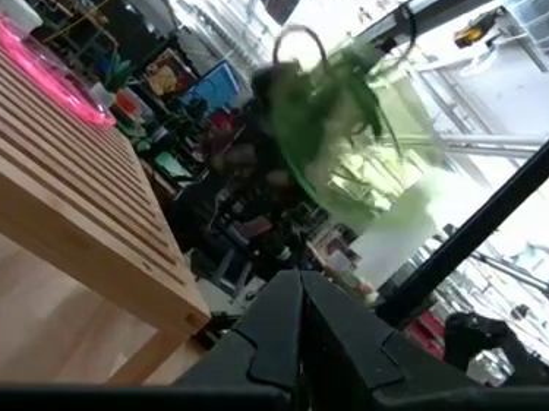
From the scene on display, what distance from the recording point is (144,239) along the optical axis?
33.3 cm

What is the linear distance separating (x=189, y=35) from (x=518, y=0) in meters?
3.44

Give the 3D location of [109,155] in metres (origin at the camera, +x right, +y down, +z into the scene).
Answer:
(-0.162, -0.049, 0.459)

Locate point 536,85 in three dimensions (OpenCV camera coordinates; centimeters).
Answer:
(194.0, -89.0, 355.8)

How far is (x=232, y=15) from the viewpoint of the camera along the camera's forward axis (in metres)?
5.07

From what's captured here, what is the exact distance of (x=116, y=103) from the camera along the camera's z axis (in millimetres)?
2138

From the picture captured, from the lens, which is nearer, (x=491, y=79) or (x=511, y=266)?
(x=491, y=79)

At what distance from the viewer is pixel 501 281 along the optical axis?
5196 millimetres

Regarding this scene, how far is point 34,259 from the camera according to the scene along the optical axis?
566 millimetres

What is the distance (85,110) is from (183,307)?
0.953 ft

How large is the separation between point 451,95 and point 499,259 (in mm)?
1906

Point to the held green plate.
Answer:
(353,127)

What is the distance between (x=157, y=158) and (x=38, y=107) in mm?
1610

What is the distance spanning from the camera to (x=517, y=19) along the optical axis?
2.62m

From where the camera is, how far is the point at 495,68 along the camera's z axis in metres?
3.76

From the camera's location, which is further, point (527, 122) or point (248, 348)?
point (527, 122)

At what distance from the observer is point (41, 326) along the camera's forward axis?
0.47 m

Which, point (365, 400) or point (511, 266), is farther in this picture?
point (511, 266)
